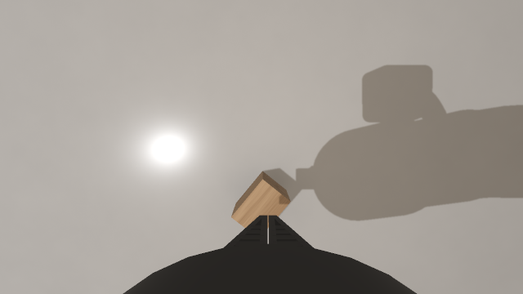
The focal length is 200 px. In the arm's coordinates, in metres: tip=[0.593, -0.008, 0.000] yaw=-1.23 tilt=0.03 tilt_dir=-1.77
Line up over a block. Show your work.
Block: at (261, 201)
Going straight down, the gripper lands at: (267, 203)
Error right in the image ≈ -0.004 m
Error up in the image ≈ 0.001 m
Image right, in the arm's axes = (cos(yaw), sin(yaw)) = (cos(-1.23), sin(-1.23)) = (0.334, -0.942)
Image up, in the arm's axes = (-sin(yaw), cos(yaw)) = (0.942, 0.334)
Move = error right × image right + error up × image up = -0.004 × (0.334, -0.942) + 0.001 × (0.942, 0.334) = (0.000, 0.004) m
New position = tip + move = (0.593, -0.008) + (0.000, 0.004) = (0.593, -0.004) m
Distance to move = √(0.000² + 0.004²) = 0.004 m
Lined up before moving (within 0.02 m)? 0.004 < 0.02, so yes
